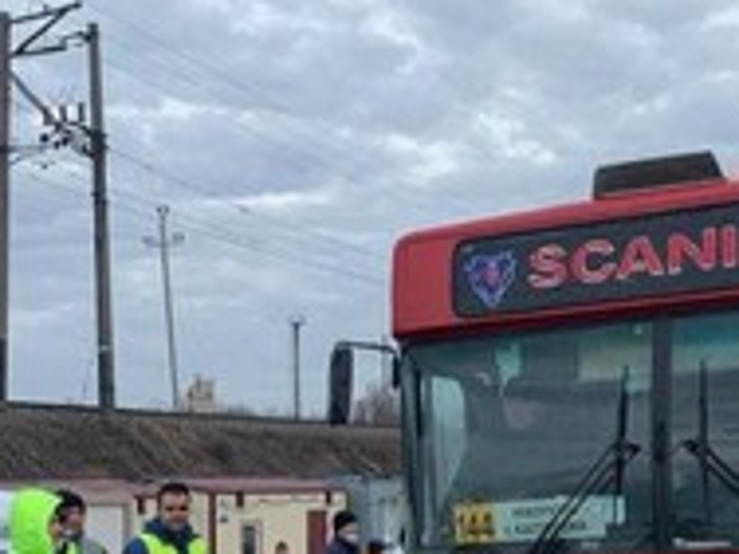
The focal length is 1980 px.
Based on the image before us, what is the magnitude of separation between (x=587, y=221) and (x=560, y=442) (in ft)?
3.36

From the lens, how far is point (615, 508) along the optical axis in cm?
825

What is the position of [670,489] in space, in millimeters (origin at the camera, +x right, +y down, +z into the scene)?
(1232, 873, 8156)

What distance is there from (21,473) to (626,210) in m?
33.1

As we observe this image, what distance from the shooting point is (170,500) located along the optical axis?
11.0 metres

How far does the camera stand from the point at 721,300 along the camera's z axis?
8385mm

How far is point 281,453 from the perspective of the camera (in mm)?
55729

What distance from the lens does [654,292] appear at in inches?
335

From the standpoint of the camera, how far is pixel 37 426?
44.0m

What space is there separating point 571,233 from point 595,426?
923mm

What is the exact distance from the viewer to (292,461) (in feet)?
184

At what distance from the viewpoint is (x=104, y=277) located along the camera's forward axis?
43.9 metres

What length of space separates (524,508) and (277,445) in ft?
157

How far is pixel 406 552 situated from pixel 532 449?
0.75 metres

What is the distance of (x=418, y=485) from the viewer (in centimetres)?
883

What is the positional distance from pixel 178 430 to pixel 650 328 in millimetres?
42792

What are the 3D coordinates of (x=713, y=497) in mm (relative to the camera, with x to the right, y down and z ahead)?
(1395, 896, 8085)

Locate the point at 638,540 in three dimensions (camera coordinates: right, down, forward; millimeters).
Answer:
(1106, 1085, 8167)
